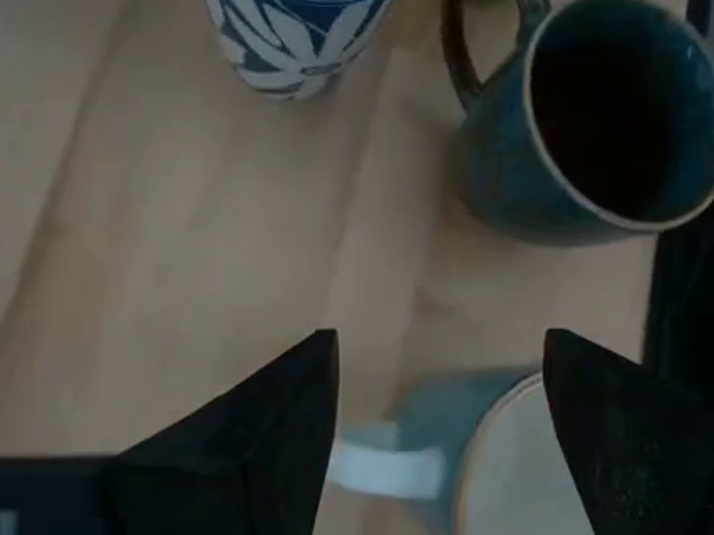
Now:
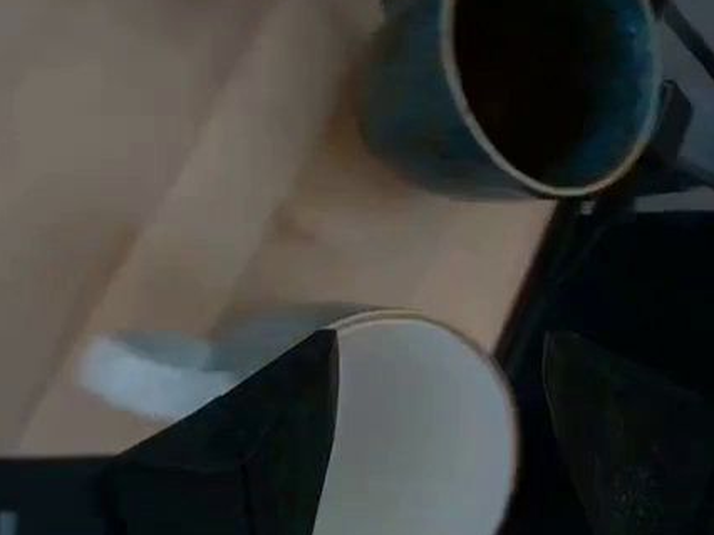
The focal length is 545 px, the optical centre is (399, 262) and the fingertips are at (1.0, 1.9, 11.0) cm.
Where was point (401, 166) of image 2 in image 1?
[512, 230]
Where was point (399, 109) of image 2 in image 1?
[508, 194]
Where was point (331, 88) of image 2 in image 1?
[435, 179]
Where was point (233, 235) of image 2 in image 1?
[387, 324]
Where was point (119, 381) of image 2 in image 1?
[353, 472]
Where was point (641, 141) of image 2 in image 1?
out of view
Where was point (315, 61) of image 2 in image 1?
[417, 161]
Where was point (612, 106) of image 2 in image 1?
[691, 132]
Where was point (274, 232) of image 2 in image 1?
[417, 312]
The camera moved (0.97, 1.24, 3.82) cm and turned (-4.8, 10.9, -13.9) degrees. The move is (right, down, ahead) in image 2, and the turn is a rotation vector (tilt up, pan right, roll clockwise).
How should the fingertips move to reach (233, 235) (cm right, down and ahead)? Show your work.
Match in image 1: (387, 324)
Lens distortion: small
Corrected for the turn = (387, 324) rotated by (4.8, -10.9, 13.9) degrees = (273, 262)
Parallax in x = 273 − 233 = 40 px
Pixels from centre = 273 − 399 = -126 px
Depth = (focal length × move right − pixels from centre × move ahead) / parallax = (545 × 0.97 − (-126) × 3.82) / 40 = (528.65 − (-481.32)) / 40 = 1009.97 / 40 = 25.2 cm
Right of the camera = (x − centre x) × depth / focal length = (233 − 399) × 25.2 / 545 = -7.7 cm
Down from the camera = (y − centre y) × depth / focal length = (235 − 262) × 25.2 / 545 = -1.2 cm
From the fingertips = (right, down, depth) − fingertips = (-7.7, -1.2, 25.2) − (1.0, 1.9, 11.0) = (-8.7, -3.1, 14.2) cm
Between the fingers? no
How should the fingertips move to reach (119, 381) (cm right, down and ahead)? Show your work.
Match in image 1: (353, 472)
Lens distortion: small
Corrected for the turn = (353, 472) rotated by (4.8, -10.9, 13.9) degrees = (204, 399)
Parallax in x = 204 − 119 = 85 px
Pixels from centre = 204 − 399 = -195 px
Depth = (focal length × move right − pixels from centre × move ahead) / parallax = (545 × 0.97 − (-195) × 3.82) / 85 = (528.65 − (-744.9)) / 85 = 1273.55 / 85 = 15.0 cm
Right of the camera = (x − centre x) × depth / focal length = (119 − 399) × 15.0 / 545 = -7.7 cm
Down from the camera = (y − centre y) × depth / focal length = (381 − 262) × 15.0 / 545 = 3.3 cm
From the fingertips = (right, down, depth) − fingertips = (-7.7, 3.3, 15.0) − (1.0, 1.9, 11.0) = (-8.7, 1.4, 4.0) cm
Between the fingers? no
